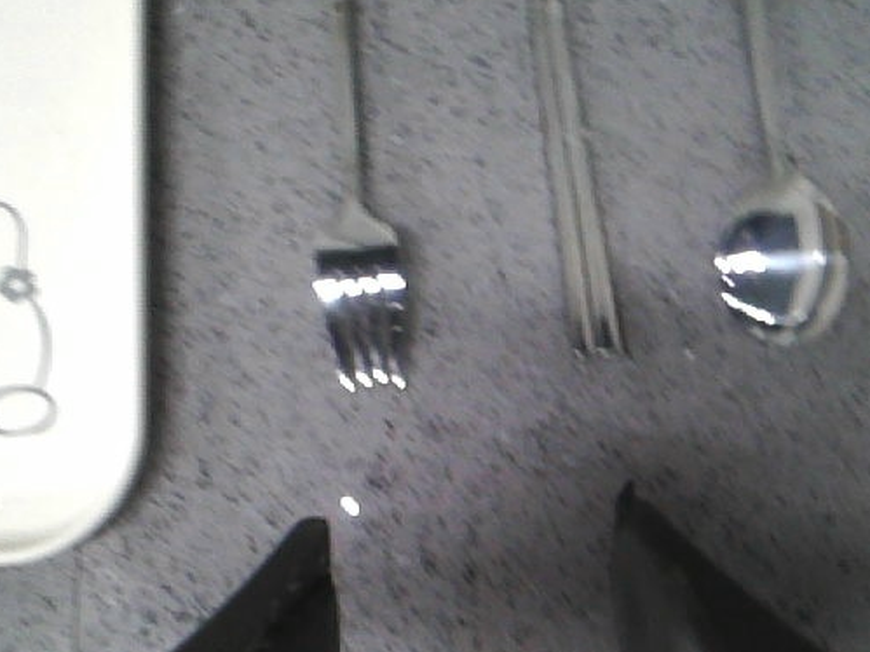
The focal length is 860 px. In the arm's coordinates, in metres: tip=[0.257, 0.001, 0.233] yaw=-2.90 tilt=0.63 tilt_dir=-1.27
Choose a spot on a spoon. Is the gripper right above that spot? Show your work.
Spoon: pixel (783, 248)
Where the gripper would land: (499, 575)
Offset right in the picture ~ 0.087 m
Offset up in the picture ~ 0.092 m
Picture right, in the arm's axes = (cos(yaw), sin(yaw)) = (cos(-2.90), sin(-2.90)) = (-0.971, -0.239)
Picture up, in the arm's axes = (-sin(yaw), cos(yaw)) = (0.239, -0.971)
Move = offset right * picture right + offset up * picture up = 0.087 * (-0.971, -0.239) + 0.092 * (0.239, -0.971) = (-0.062, -0.110) m
Target = tip + move = (0.257, 0.001) + (-0.062, -0.110) = (0.195, -0.109) m
Distance to move = sqrt((-0.062)**2 + (-0.110)**2) = 0.126 m
Lined up (within 0.02 m)? 0.126 >= 0.02, so no
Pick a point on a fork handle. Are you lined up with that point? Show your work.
Fork handle: pixel (349, 122)
Where the gripper would land: (499, 575)
Offset right in the picture ~ -0.042 m
Offset up in the picture ~ 0.137 m
Picture right, in the arm's axes = (cos(yaw), sin(yaw)) = (cos(-2.90), sin(-2.90)) = (-0.971, -0.239)
Picture up, in the arm's axes = (-sin(yaw), cos(yaw)) = (0.239, -0.971)
Move = offset right * picture right + offset up * picture up = -0.042 * (-0.971, -0.239) + 0.137 * (0.239, -0.971) = (0.074, -0.123) m
Target = tip + move = (0.257, 0.001) + (0.074, -0.123) = (0.331, -0.122) m
Distance to move = sqrt(0.074**2 + (-0.123)**2) = 0.144 m
Lined up (within 0.02 m)? 0.144 >= 0.02, so no
